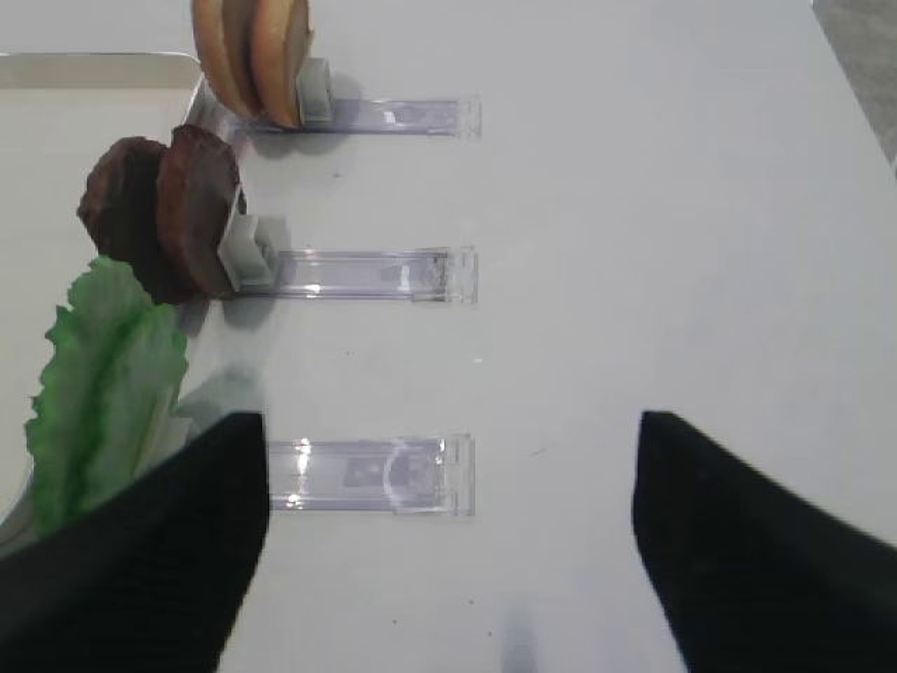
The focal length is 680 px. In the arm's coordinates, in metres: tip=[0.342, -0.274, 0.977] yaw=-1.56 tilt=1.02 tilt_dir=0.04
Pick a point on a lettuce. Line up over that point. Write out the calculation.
Lettuce: pixel (105, 379)
Spot straight below the gripper: (466, 660)
Gap right in the image: about -0.124 m
Gap up in the image: about 0.073 m
Image right, in the arm's axes = (cos(yaw), sin(yaw)) = (cos(-1.56), sin(-1.56)) = (0.011, -1.000)
Image up, in the arm's axes = (-sin(yaw), cos(yaw)) = (1.000, 0.011)
Move = gap right * image right + gap up * image up = -0.124 * (0.011, -1.000) + 0.073 * (1.000, 0.011) = (0.072, 0.125) m
New position = tip + move = (0.342, -0.274) + (0.072, 0.125) = (0.414, -0.149) m
Length of the move = sqrt(0.072^2 + 0.125^2) = 0.144 m
Lined up before moving (within 0.02 m)? 0.144 >= 0.02, so no
